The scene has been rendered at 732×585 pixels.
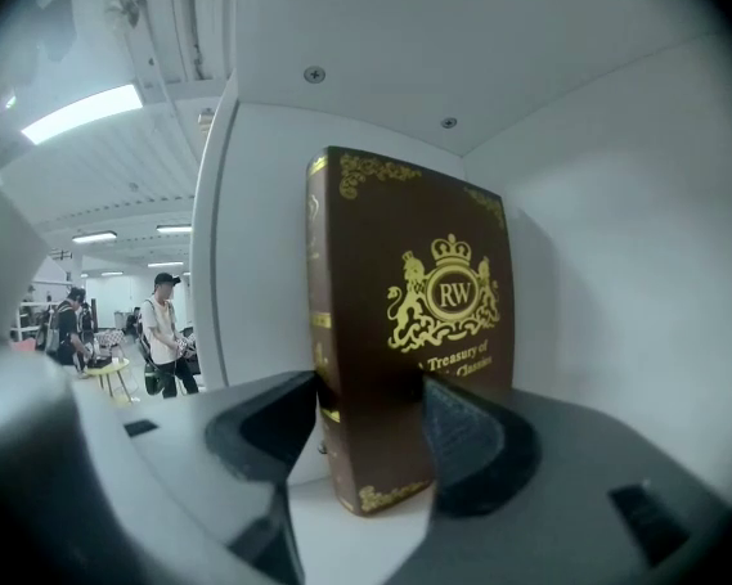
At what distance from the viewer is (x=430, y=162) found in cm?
15.3

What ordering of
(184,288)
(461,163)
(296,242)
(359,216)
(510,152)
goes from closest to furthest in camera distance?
(359,216)
(296,242)
(510,152)
(461,163)
(184,288)

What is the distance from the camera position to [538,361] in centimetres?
13.8

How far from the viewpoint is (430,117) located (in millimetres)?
127

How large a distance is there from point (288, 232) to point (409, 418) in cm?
12.8

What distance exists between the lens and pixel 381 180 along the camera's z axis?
3.55 inches

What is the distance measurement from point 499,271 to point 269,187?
0.16 meters

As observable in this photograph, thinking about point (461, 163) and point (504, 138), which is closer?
point (504, 138)

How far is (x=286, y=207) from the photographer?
0.11m

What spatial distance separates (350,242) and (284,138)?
0.10 metres

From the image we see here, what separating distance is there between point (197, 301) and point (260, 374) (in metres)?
0.06

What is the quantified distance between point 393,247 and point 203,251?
4.17 inches

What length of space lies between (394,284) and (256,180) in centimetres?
10.4

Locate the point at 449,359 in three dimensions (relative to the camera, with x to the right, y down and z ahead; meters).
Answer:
(0.048, 0.039, 0.104)

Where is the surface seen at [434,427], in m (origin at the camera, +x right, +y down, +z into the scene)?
(0.032, 0.063, 0.079)

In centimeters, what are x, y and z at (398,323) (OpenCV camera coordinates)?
(1.6, 1.5, 9.5)

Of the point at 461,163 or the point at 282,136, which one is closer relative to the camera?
the point at 282,136

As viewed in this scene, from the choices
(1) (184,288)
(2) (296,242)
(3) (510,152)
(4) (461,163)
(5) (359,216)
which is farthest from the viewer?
(1) (184,288)

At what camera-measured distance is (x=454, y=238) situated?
10.4 cm

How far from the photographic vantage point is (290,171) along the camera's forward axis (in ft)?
0.35

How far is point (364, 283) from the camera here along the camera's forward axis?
8.9 centimetres

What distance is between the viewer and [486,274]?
11.1 centimetres
